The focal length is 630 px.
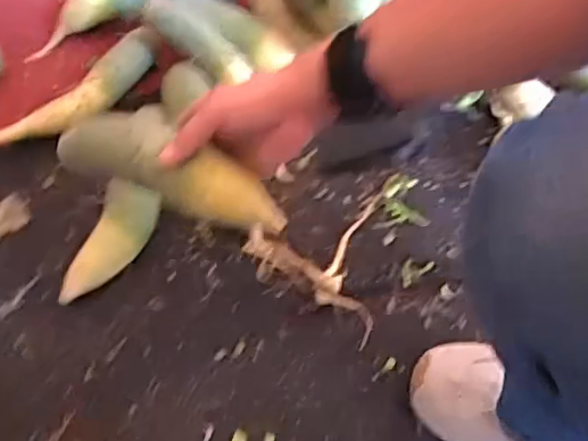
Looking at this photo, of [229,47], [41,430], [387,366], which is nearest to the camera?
[41,430]

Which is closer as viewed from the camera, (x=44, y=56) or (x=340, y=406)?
(x=340, y=406)

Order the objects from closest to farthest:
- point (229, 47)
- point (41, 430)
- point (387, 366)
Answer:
point (41, 430) → point (387, 366) → point (229, 47)

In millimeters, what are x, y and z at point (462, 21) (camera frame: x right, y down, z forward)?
(94, -112, 381)

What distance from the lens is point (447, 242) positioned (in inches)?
26.76

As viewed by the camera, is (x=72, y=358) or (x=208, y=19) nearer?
(x=72, y=358)

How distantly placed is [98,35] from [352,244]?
1.360ft

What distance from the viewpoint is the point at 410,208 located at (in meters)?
0.694

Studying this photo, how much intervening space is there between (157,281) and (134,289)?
25 mm

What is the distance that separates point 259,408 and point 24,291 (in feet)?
0.892

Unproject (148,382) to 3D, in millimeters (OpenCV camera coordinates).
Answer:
(-143, 160, 604)

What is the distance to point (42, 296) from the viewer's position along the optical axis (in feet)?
2.044

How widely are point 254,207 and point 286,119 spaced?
76 mm

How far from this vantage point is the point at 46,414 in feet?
1.883

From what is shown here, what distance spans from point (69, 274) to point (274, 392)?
0.236 metres

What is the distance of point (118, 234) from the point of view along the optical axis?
24.57 inches

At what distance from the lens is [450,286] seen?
664mm

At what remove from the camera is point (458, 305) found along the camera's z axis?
0.662m

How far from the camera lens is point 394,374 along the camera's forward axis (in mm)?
626

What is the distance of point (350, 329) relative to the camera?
64.3 cm

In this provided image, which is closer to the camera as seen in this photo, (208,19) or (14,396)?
(14,396)

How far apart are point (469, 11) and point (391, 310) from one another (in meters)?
0.349

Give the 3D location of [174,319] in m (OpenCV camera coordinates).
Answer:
(-0.122, 0.102, 0.634)
